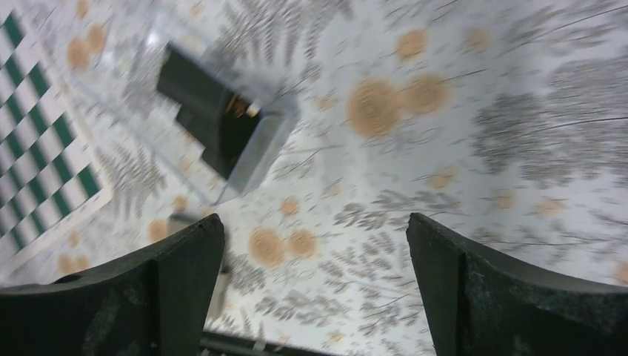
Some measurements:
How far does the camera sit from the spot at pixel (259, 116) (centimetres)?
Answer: roughly 27.1 centimetres
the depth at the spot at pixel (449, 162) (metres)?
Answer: roughly 0.246 metres
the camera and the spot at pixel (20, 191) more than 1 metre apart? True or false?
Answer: false
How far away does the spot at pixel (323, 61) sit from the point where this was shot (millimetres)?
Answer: roughly 269 millimetres
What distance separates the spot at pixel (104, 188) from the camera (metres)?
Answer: roughly 0.406 metres
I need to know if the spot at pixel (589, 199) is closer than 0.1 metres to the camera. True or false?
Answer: false
